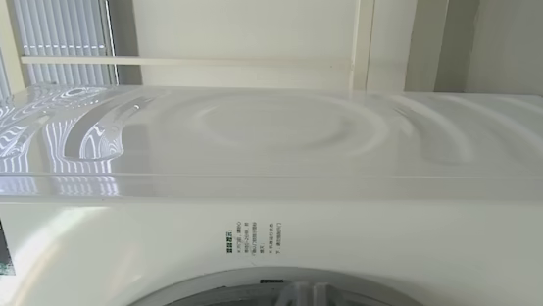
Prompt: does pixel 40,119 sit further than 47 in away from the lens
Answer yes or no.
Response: no

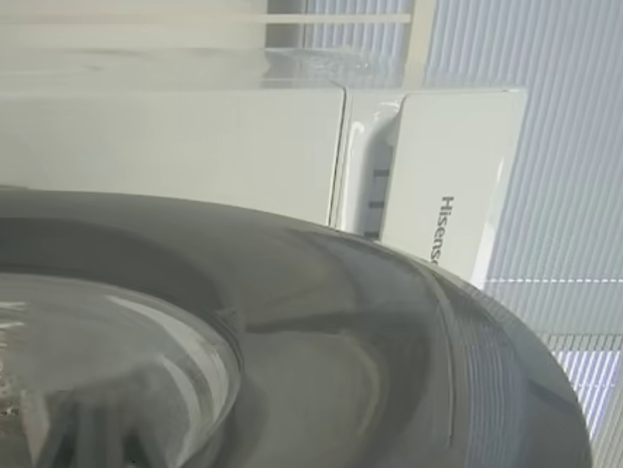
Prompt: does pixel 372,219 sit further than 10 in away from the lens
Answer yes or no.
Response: yes

